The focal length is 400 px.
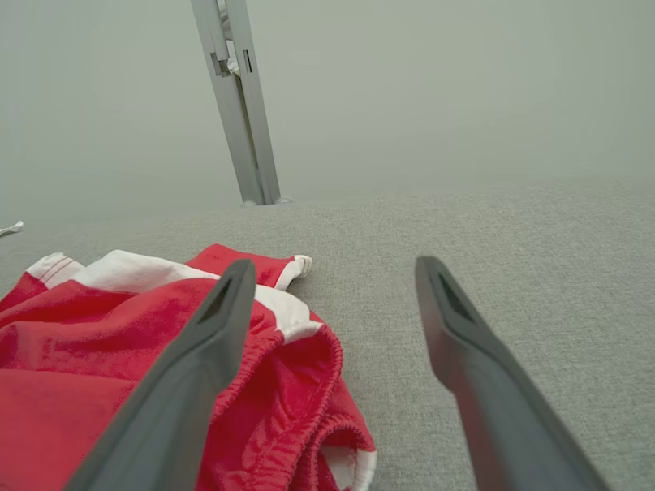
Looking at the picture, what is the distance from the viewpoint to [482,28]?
594 millimetres

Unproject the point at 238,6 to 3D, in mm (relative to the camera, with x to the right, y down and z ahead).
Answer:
(-135, -362, 590)

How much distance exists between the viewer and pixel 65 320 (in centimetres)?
25.4

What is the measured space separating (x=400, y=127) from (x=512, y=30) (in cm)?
21.4

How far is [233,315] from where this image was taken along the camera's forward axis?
3.51 inches

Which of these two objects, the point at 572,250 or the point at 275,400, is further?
the point at 572,250

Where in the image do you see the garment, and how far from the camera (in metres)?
[84, 336], 0.222 metres

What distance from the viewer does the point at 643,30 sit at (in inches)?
23.03

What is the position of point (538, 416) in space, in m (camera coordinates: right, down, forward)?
(0.034, 0.028, 0.065)

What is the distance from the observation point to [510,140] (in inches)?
26.92

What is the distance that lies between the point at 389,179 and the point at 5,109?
0.696 meters

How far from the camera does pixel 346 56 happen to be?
621 millimetres

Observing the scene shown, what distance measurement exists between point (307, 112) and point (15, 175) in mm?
580

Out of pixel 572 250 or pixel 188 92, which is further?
pixel 188 92

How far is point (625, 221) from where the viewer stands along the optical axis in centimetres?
34.4

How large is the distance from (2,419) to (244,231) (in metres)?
0.234

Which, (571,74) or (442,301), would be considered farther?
(571,74)

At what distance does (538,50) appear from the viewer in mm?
608
